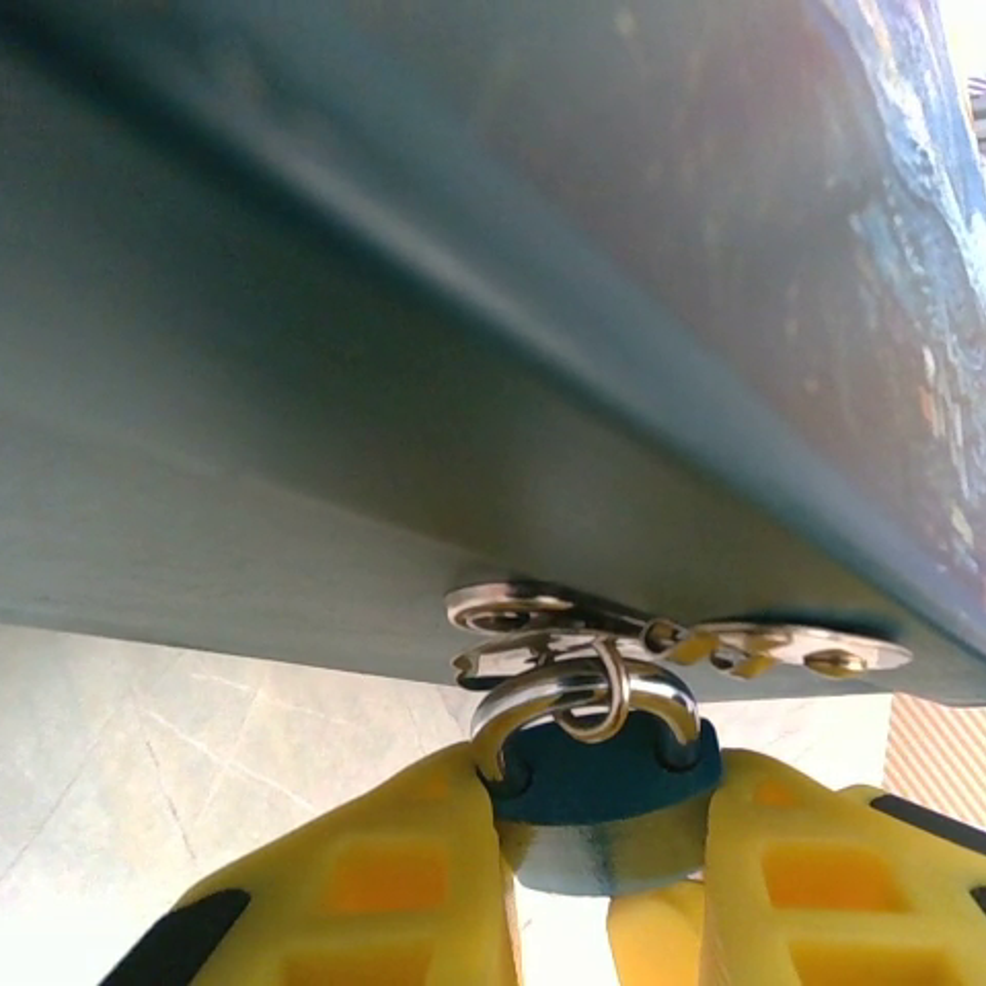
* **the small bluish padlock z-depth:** 8 centimeters
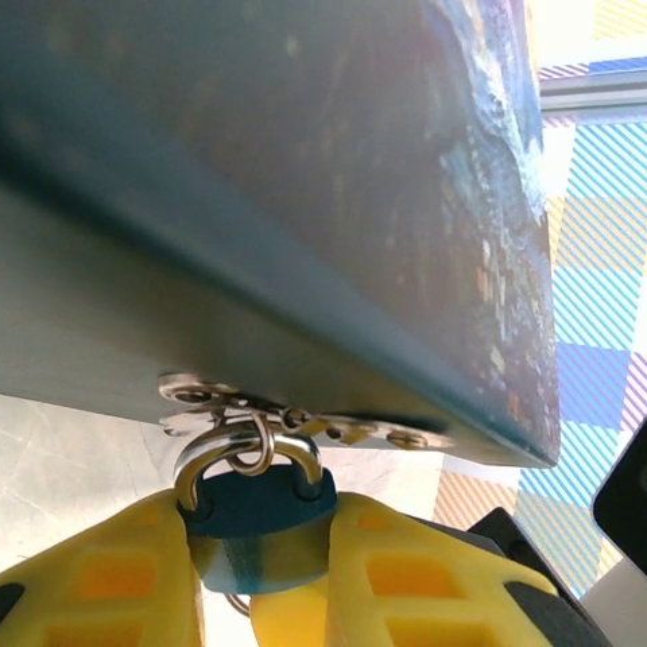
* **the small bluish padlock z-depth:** 8 centimeters
